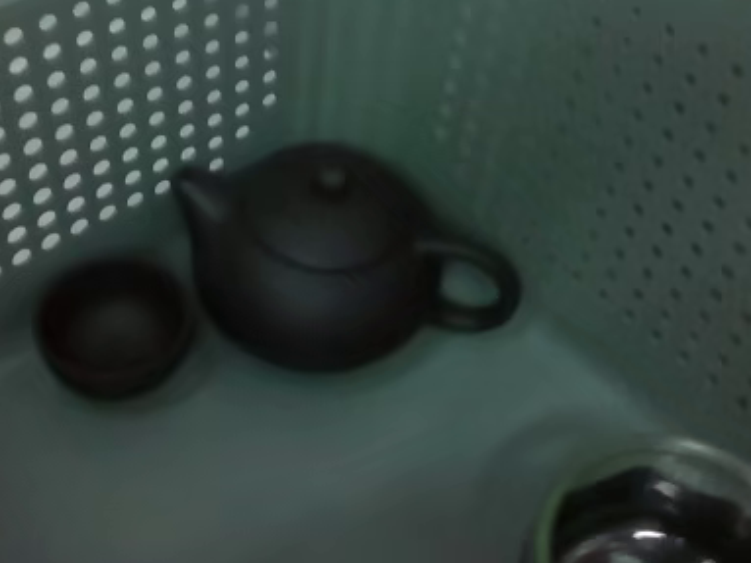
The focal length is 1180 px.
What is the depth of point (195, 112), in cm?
37.9
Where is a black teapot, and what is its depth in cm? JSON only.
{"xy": [320, 254], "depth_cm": 36.0}
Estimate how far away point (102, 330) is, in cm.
37.4
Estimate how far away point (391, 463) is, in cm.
36.1
